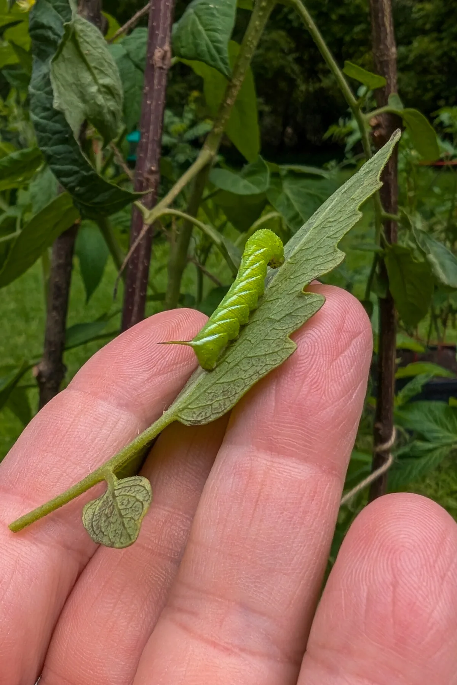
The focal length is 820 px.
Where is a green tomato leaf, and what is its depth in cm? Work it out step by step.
Pixel: (282, 301)
Edges: (195, 422), (398, 131)
Size in the image = √((398 − 195)² + (422 − 131)²) = 355 px
Physical size ≈ 6.7 cm
Depth = focal length × physical size / size in the image = 820 × 6.7 / 355 = 15.5 cm
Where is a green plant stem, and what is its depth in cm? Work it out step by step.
Pixel: (96, 475)
Edges: (12, 531), (173, 420)
Size in the image = √((173 − 12)² + (531 − 420)²) = 196 px
Physical size ≈ 3.6 cm
Depth = focal length × physical size / size in the image = 820 × 3.6 / 196 = 15.1 cm
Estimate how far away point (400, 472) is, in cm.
23.1
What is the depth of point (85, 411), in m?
0.177
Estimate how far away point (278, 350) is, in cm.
15.0
